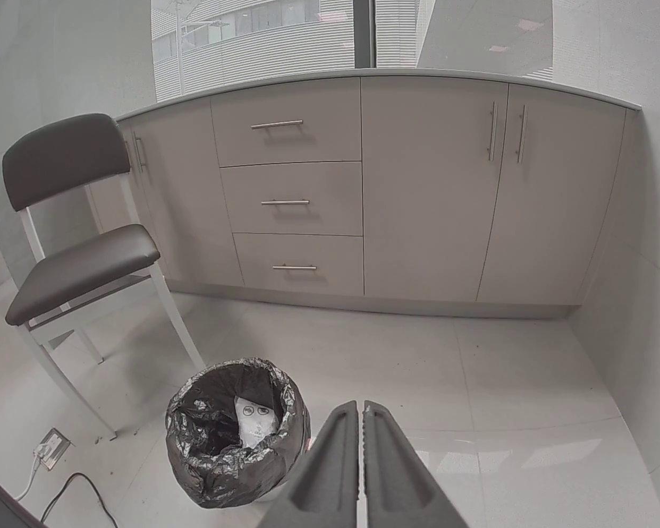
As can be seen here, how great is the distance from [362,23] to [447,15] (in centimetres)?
33.4

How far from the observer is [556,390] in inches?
23.85

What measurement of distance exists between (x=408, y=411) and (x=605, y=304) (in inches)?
28.09

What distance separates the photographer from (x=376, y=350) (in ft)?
2.81

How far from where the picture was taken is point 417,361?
0.80 metres

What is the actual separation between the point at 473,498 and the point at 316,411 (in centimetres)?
43.4

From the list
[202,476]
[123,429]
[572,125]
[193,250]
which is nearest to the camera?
[202,476]

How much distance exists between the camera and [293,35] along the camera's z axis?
103.2 centimetres

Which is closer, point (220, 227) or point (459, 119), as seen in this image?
point (459, 119)

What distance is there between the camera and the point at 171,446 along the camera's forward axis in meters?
0.36

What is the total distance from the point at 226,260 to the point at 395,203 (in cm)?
63.7

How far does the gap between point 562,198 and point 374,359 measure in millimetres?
738

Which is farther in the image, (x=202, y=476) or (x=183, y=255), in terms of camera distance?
(x=183, y=255)

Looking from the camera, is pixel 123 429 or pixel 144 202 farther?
pixel 144 202

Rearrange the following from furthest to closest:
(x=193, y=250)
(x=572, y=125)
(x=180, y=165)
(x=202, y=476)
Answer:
1. (x=193, y=250)
2. (x=180, y=165)
3. (x=572, y=125)
4. (x=202, y=476)

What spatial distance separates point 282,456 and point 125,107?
1.65 metres

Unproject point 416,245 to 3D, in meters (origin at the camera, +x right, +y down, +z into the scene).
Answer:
(0.257, -0.055, 0.792)

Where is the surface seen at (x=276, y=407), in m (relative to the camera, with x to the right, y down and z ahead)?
(-0.108, 0.277, 0.498)

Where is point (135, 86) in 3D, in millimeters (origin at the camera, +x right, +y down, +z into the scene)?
(-1057, -929, 1142)

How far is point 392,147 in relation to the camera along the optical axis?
673 millimetres

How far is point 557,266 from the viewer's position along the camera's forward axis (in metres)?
0.70

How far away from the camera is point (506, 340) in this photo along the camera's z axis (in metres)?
0.82

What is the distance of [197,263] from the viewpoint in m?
1.04
